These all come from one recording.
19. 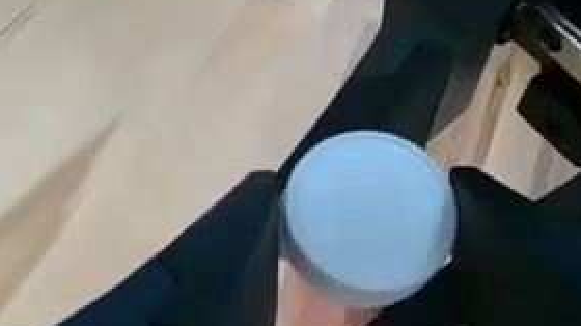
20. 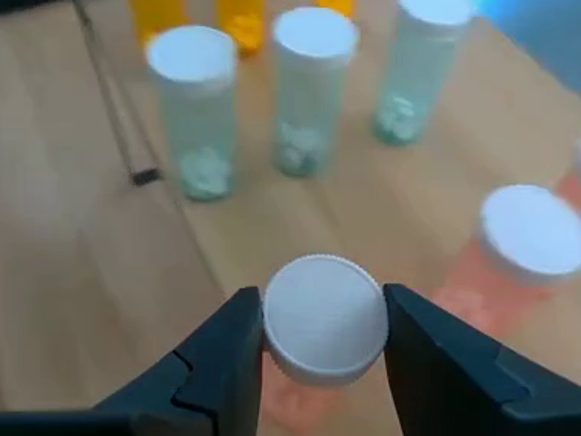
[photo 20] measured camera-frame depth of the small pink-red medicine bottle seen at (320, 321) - 0.102m
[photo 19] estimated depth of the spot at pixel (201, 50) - 0.383m
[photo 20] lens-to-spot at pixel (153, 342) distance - 0.310m
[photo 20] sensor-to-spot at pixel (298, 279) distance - 0.106m
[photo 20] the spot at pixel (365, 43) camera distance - 0.257m
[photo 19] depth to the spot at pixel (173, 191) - 0.343m
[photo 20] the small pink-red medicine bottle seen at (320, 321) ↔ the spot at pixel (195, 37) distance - 0.099m
